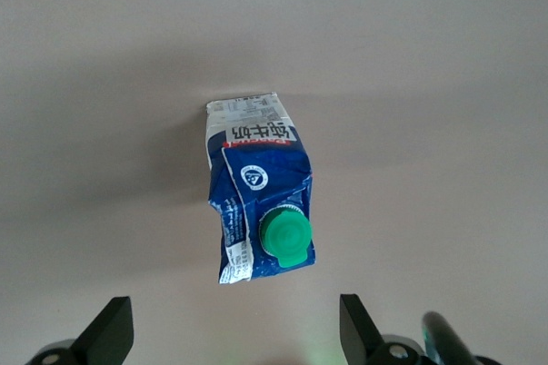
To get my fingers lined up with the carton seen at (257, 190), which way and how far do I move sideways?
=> Right: 1.0 centimetres.
